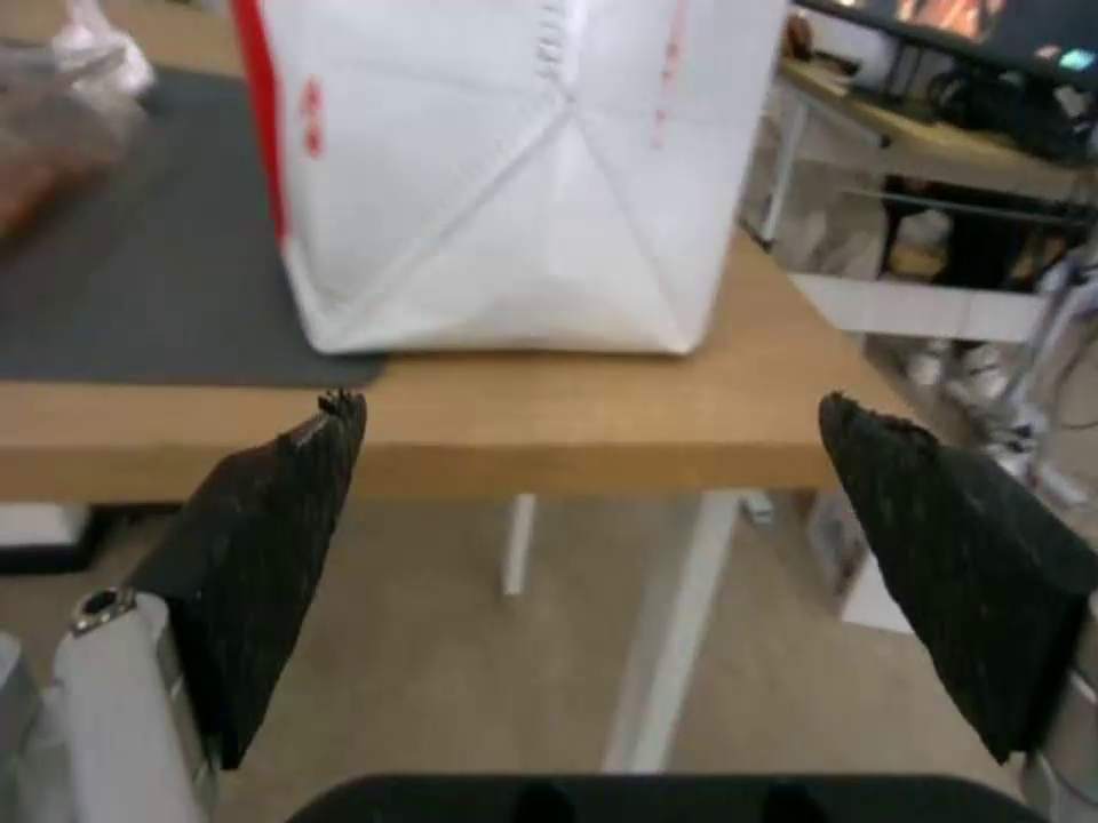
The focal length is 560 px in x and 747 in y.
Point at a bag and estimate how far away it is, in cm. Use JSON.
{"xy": [504, 172], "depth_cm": 25.2}
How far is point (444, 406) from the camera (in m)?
0.277
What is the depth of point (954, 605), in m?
0.089
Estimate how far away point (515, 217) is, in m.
0.264
